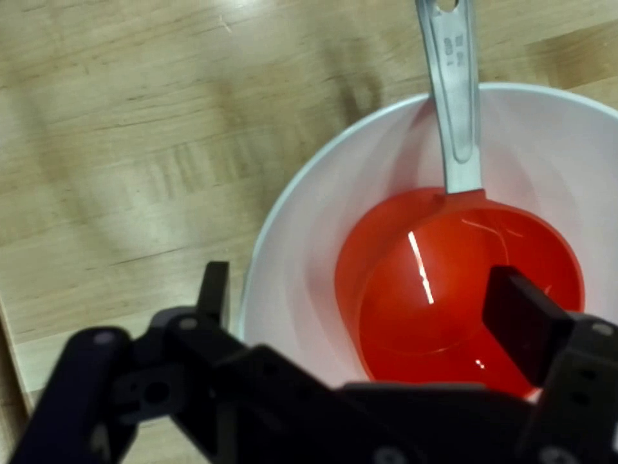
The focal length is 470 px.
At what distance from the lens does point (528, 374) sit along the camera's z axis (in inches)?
5.47

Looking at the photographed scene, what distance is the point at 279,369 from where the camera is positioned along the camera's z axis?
91 mm

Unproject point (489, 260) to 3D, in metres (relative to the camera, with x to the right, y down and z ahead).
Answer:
(0.085, 0.013, 0.231)

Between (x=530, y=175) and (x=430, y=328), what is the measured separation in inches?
3.32

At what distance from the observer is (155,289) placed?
0.799 ft

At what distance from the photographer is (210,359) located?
98mm

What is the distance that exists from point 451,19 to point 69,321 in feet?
0.743

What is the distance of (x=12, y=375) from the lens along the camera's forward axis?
24.7cm

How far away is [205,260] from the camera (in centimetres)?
24.4

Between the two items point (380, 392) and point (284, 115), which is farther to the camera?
point (284, 115)

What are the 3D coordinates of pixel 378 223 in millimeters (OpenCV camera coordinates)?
(30, -4, 213)

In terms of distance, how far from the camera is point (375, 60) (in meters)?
0.241

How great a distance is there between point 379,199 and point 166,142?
112 millimetres

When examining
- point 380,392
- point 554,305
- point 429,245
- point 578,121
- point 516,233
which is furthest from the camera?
point 429,245

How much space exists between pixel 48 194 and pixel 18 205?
1.7cm

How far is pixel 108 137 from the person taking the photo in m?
0.238

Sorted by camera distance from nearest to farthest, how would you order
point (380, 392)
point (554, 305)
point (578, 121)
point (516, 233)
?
point (380, 392) < point (554, 305) < point (578, 121) < point (516, 233)

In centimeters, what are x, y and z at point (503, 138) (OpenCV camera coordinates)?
(7.6, -3.7, 19.3)

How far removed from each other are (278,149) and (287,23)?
0.206ft

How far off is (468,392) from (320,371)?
142mm

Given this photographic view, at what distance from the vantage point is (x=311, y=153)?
243mm

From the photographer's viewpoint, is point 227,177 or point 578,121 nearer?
point 578,121

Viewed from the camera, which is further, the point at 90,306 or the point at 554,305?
the point at 90,306
